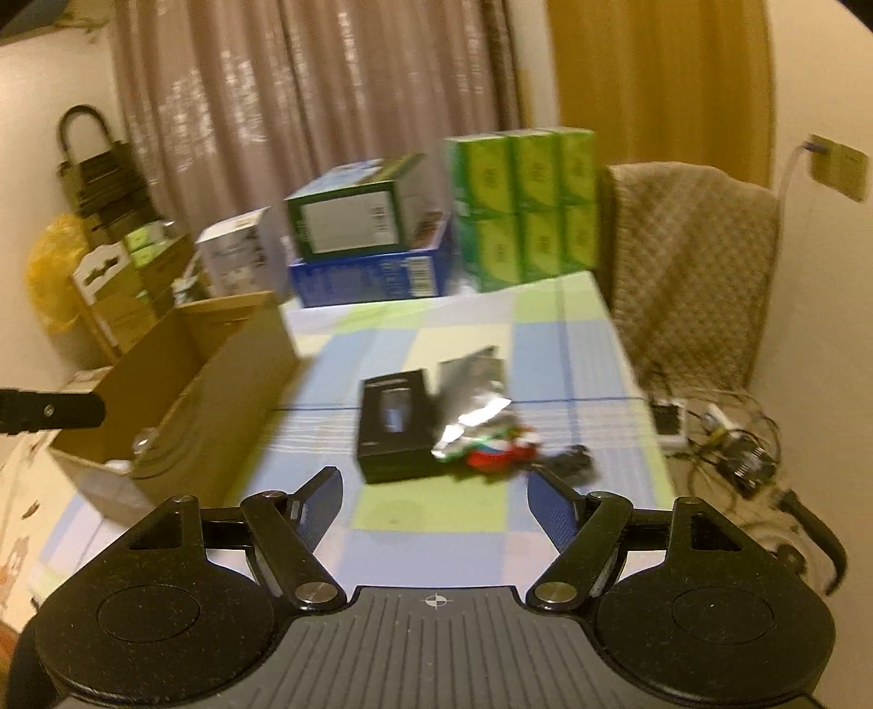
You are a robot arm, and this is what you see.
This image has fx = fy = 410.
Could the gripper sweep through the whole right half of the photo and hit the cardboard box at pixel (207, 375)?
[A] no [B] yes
[A]

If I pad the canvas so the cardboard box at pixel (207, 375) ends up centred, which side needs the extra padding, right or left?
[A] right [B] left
[B]

